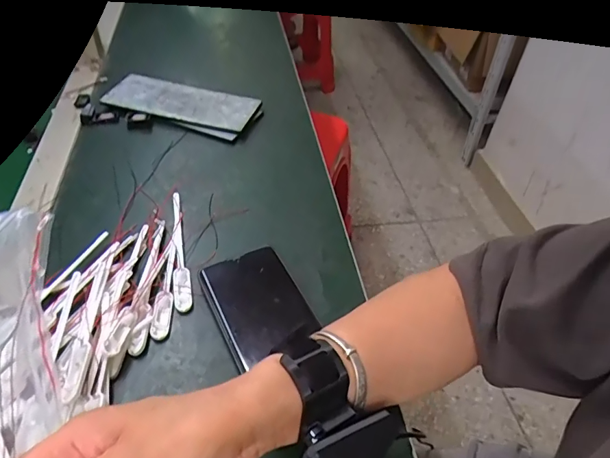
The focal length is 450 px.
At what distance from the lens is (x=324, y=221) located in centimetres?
46.3

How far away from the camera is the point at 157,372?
34.4 centimetres

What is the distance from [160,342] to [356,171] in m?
1.37

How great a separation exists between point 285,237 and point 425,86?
78.06 inches

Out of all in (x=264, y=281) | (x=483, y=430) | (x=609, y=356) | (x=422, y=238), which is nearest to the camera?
(x=609, y=356)

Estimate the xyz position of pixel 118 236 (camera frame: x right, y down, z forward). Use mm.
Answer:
(-180, 8, 432)

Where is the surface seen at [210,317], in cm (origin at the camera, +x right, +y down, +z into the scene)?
(-7.9, 7.5, 37.5)

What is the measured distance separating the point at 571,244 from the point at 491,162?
161.2 cm

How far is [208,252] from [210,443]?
222mm

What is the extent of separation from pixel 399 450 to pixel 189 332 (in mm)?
184

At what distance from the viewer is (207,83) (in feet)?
2.35

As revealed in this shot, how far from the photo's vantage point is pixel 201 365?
1.146 ft

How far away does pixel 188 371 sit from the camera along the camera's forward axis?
34.6cm

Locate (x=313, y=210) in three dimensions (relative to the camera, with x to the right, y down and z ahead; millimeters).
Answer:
(9, -20, 475)

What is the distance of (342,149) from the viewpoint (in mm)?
1147

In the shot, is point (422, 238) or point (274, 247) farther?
point (422, 238)

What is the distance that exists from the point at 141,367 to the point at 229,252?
0.13 m

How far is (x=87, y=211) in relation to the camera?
45.2cm

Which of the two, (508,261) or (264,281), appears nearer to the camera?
(508,261)

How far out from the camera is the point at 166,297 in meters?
0.38

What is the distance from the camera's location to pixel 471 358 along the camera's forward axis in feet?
1.11

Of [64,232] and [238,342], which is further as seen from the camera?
[64,232]

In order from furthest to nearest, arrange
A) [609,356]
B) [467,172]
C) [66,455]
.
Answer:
[467,172] > [609,356] > [66,455]
